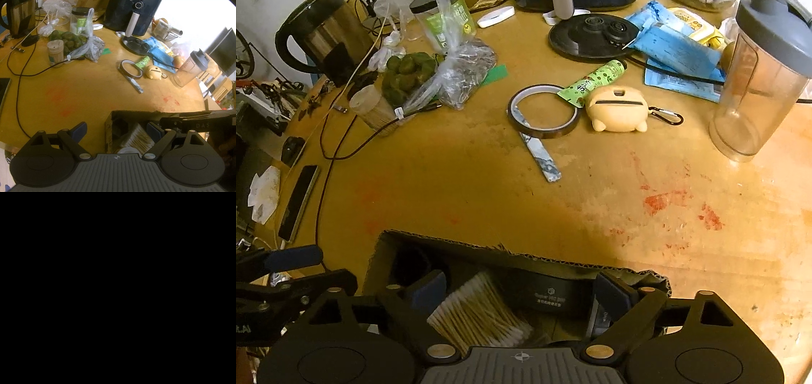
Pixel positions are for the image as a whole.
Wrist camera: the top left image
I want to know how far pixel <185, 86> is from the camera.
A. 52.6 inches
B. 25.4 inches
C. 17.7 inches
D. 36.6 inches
C. 17.7 inches
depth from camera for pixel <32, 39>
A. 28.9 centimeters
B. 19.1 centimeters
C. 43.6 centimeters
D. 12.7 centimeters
A. 28.9 centimeters
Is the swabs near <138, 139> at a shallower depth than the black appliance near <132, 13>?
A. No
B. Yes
B. Yes
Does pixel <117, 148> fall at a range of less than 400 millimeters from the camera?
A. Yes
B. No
A. Yes
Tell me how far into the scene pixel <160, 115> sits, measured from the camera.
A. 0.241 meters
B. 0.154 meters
A. 0.241 meters
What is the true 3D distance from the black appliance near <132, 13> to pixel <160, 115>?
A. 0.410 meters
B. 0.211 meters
A. 0.410 meters
